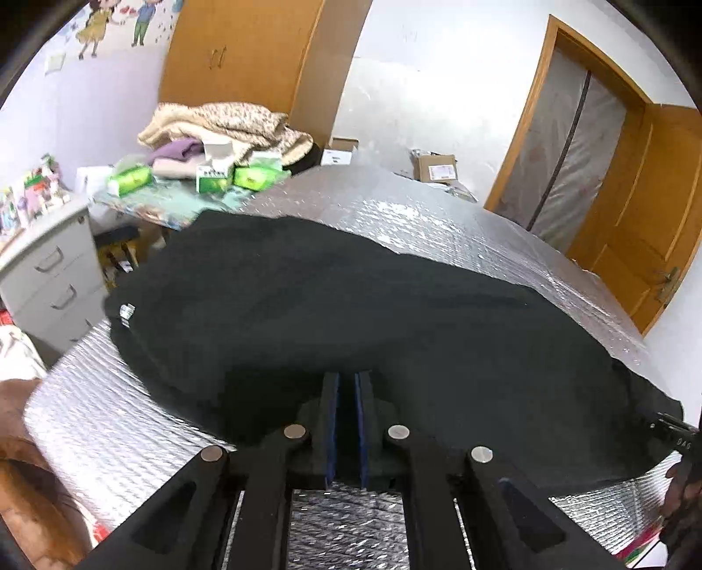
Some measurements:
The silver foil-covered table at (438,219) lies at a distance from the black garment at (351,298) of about 293 millimeters.
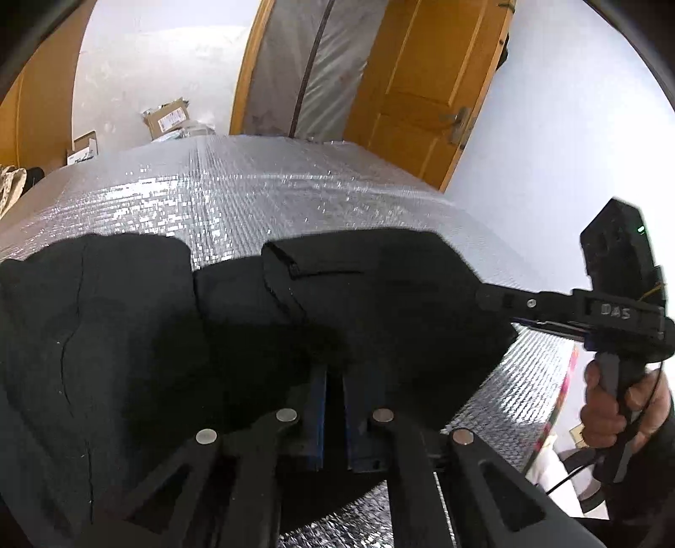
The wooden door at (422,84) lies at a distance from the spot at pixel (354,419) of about 1411 millimeters.
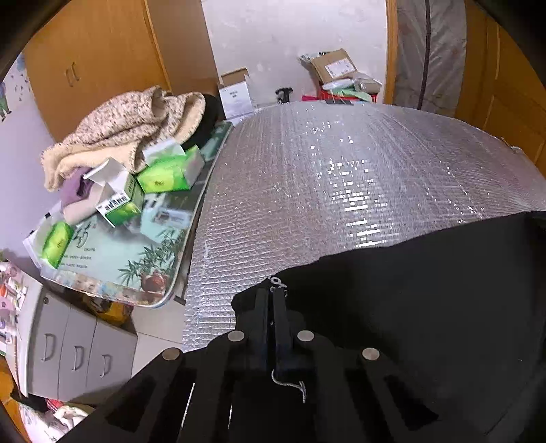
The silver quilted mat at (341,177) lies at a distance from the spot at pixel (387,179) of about 46 millimeters.
